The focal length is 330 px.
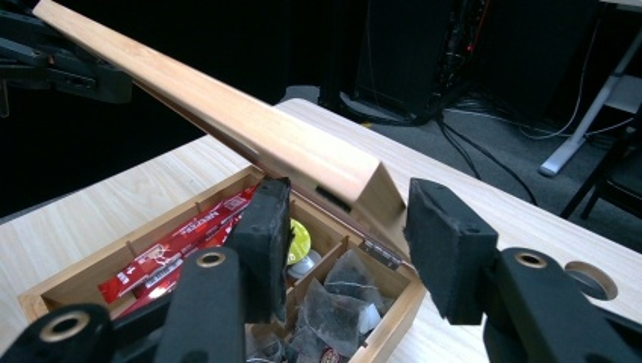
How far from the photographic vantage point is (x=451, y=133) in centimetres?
183.5

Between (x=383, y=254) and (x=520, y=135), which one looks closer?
(x=383, y=254)

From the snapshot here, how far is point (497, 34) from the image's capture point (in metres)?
1.82

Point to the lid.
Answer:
(229, 114)

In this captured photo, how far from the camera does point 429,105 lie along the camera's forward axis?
179.5 centimetres

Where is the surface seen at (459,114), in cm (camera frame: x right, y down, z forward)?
(85.7, -41.3, 202.3)

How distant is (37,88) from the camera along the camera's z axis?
0.19m

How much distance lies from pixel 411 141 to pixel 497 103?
81.3 cm

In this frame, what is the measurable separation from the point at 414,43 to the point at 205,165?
143.6 cm

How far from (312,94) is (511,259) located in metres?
1.95

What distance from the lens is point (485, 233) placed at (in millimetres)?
69

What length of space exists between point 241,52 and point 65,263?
3.011ft

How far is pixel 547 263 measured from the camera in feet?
0.21

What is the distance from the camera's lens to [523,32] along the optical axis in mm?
1634

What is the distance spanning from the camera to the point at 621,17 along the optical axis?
59.45 inches

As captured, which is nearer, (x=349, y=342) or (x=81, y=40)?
(x=81, y=40)

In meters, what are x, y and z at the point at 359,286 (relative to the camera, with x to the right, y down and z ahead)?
(0.032, 0.087, 0.270)

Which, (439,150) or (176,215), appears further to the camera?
(439,150)
